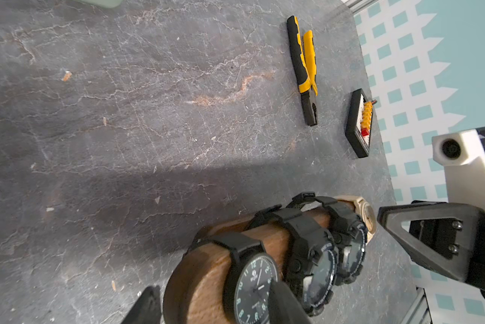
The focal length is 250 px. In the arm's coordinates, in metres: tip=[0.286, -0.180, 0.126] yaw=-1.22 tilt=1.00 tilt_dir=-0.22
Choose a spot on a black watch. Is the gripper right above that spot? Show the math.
Black watch: pixel (312, 261)
Going straight down, the gripper lands at: (166, 288)
Error right in the picture ~ 0.093 m
Error up in the picture ~ 0.009 m
Picture right, in the arm's axes = (cos(yaw), sin(yaw)) = (cos(-1.22), sin(-1.22)) = (0.344, -0.939)
Picture up, in the arm's axes = (-sin(yaw), cos(yaw)) = (0.939, 0.344)
Move = error right * picture right + error up * picture up = 0.093 * (0.344, -0.939) + 0.009 * (0.939, 0.344) = (0.040, -0.084) m
Goal = tip + move = (0.286, -0.180) + (0.040, -0.084) = (0.326, -0.264) m
Length of the move = sqrt(0.040**2 + (-0.084)**2) = 0.093 m
Lined up (within 0.02 m)? 0.093 >= 0.02, so no
